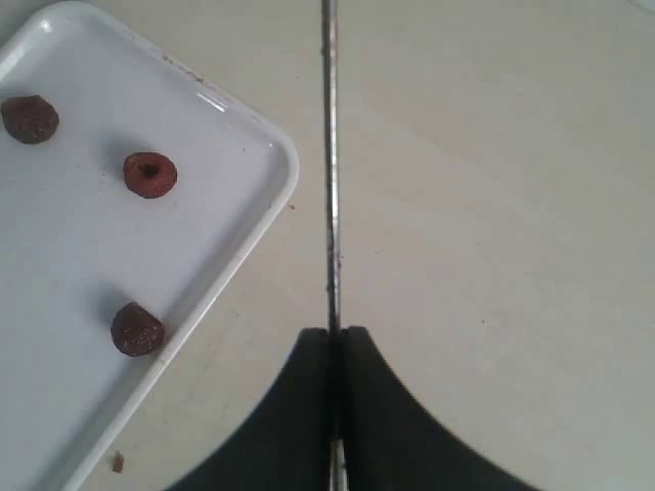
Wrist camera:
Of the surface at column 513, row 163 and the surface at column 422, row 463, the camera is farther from the surface at column 513, row 163.
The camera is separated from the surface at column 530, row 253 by 30.4 centimetres.
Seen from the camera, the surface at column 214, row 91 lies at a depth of 30.9 centimetres.
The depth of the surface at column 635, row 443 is 28.4 centimetres.
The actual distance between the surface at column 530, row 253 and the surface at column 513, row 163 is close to 5.7 centimetres.
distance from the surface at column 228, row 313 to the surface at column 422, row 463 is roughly 23.3 centimetres
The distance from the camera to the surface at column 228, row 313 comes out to 28.8 centimetres.
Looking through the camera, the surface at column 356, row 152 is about 31.3 centimetres away.
